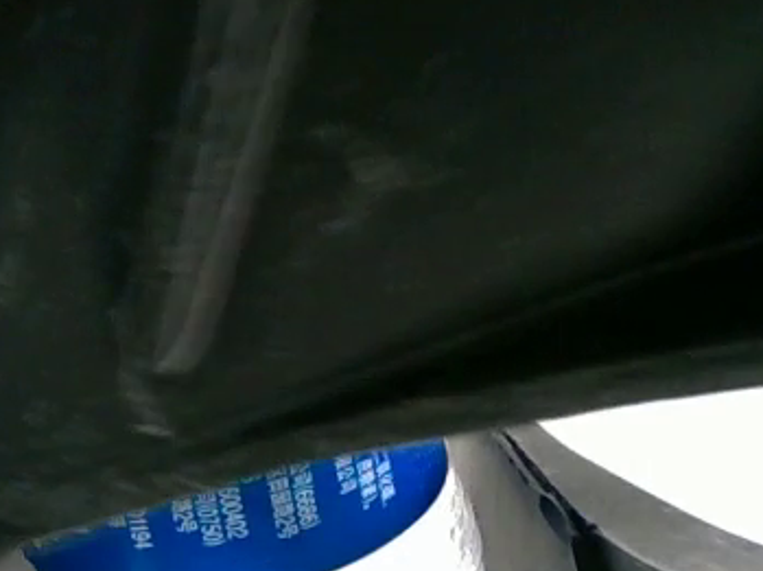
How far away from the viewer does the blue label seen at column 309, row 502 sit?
Approximately 8.7cm.
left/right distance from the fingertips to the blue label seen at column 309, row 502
Right 0.7cm.
